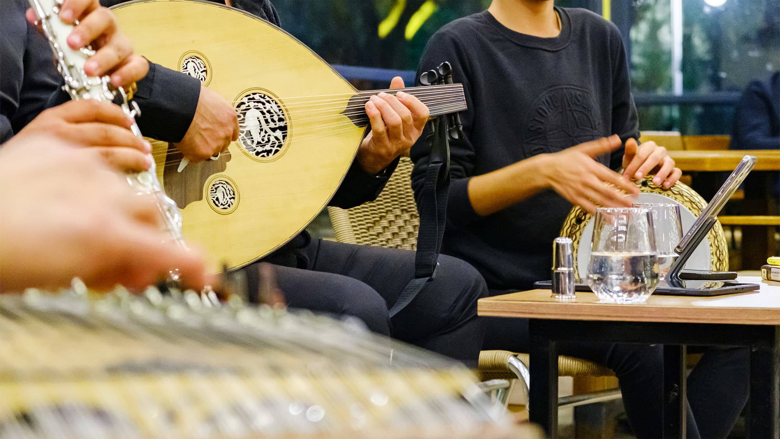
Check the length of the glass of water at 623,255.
It's about 0.13 m long.
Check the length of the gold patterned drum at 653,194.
It's about 0.27 m long.
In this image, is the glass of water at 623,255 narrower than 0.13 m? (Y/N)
Y
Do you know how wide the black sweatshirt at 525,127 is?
roughly 0.54 m
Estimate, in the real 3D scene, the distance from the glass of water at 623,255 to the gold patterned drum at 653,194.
That's roughly 0.42 m.
